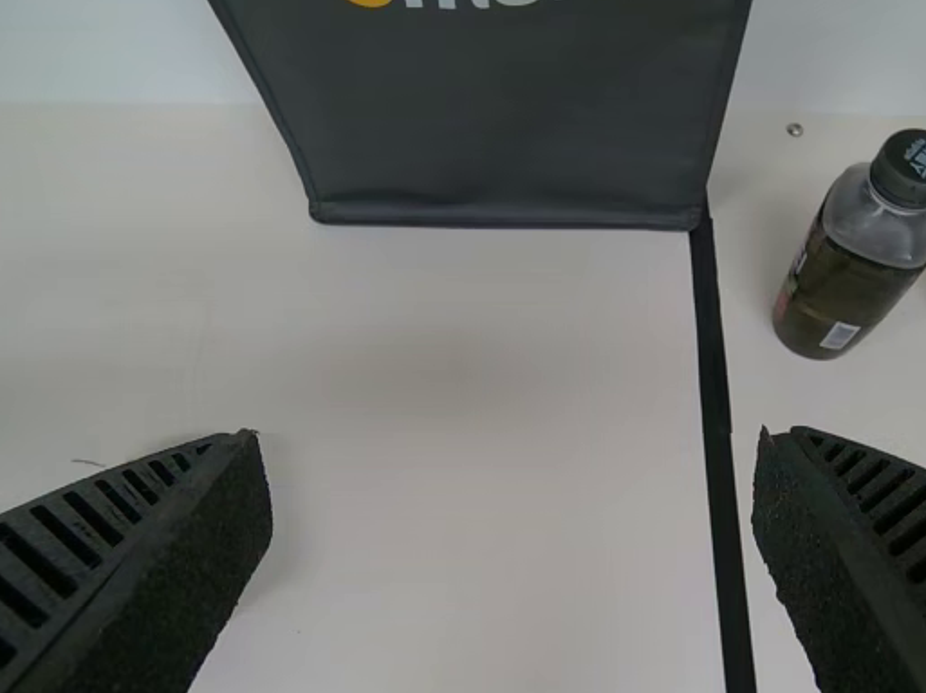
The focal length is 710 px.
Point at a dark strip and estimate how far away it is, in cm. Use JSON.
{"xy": [708, 305], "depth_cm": 51.6}
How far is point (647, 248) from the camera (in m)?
0.54
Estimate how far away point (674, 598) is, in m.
0.42
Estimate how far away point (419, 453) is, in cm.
46.2
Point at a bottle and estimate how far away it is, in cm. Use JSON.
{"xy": [876, 233], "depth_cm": 38.3}
